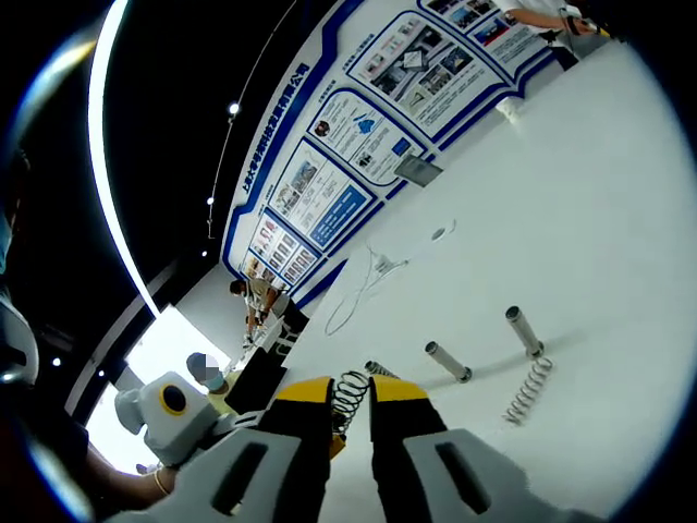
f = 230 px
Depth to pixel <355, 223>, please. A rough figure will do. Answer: 2.7 m
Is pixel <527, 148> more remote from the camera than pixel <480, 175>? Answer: Nope
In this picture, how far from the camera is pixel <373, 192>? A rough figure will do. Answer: 2.3 m
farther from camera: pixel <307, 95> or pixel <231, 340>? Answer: Pixel <231, 340>
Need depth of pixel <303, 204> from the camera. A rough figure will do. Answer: 2.8 m
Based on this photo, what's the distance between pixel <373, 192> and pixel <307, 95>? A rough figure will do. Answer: 1.3 m
